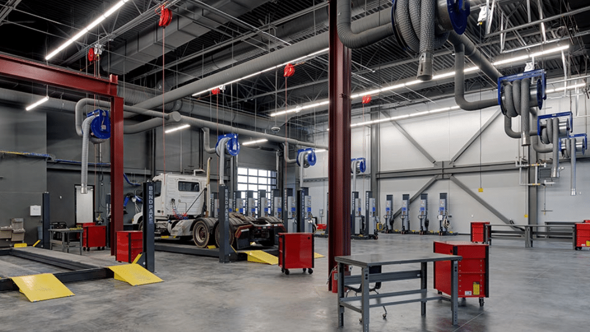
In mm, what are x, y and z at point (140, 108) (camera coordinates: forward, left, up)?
(15968, 6265, 2316)

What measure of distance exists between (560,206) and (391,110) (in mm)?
9912

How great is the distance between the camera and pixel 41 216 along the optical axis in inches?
597

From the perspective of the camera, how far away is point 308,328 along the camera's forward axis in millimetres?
4905

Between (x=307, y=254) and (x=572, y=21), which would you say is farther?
(x=572, y=21)

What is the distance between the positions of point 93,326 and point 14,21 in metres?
13.3

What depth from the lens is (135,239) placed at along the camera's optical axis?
957 cm

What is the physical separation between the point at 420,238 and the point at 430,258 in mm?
15328

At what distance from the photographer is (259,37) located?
47.5 feet

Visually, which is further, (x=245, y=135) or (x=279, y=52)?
(x=245, y=135)

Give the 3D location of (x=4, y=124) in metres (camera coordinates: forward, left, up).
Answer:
(14.78, 11.13, 1.58)

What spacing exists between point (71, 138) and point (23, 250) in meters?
8.14

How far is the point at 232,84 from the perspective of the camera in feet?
64.3

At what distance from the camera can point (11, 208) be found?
14.6 metres

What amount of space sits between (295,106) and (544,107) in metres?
12.0

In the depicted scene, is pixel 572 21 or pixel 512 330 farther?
pixel 572 21

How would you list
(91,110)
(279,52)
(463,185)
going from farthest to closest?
(463,185)
(91,110)
(279,52)

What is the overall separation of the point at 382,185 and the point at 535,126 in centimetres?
1254

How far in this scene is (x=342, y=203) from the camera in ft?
23.9

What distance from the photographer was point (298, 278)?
8.48m

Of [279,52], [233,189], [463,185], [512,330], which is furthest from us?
[463,185]

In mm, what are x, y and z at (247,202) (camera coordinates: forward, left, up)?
(19794, 2356, -1786)

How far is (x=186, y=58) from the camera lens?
50.9ft
